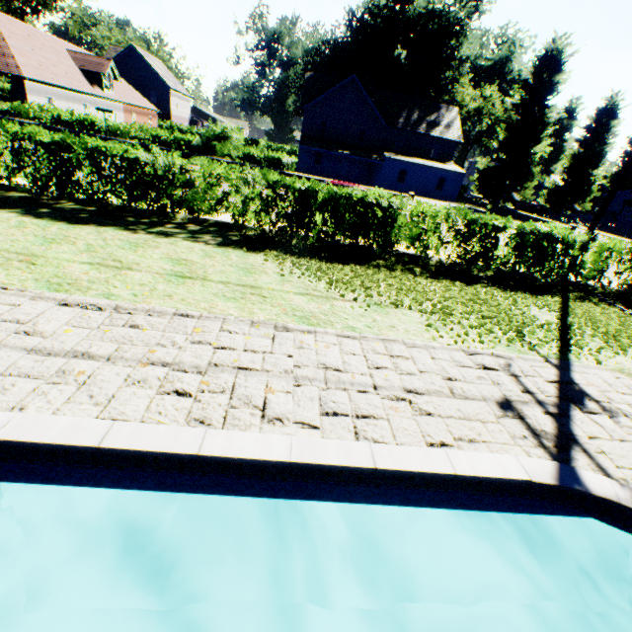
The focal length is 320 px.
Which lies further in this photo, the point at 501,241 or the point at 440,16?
the point at 440,16

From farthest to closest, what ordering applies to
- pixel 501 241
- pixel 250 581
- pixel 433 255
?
pixel 501 241
pixel 433 255
pixel 250 581

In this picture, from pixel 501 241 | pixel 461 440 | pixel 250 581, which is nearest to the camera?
pixel 461 440

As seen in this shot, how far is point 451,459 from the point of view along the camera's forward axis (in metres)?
3.31

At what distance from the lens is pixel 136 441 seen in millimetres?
2836

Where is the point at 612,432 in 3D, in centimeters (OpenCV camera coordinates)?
(403, 158, 429)

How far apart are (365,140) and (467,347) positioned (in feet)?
138

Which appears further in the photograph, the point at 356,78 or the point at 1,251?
the point at 356,78

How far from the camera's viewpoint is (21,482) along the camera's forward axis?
297cm

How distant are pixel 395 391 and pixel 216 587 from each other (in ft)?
11.3

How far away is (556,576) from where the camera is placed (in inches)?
154

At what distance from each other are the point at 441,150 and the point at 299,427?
47.6m

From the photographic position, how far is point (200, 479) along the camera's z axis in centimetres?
308

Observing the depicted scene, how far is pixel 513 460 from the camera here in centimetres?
345

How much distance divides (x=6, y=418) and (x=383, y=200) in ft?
29.0

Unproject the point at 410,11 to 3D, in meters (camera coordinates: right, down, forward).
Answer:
(14.11, -45.58, 47.28)

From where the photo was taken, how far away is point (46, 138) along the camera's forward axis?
7.96 m

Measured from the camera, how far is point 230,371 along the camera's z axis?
13.0ft

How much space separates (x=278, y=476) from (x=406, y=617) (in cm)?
354

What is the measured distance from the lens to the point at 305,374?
418 centimetres

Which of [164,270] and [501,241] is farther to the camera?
[501,241]

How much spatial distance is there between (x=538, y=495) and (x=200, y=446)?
3.62m

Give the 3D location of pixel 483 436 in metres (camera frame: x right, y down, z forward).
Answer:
(1.99, 1.44, 3.75)
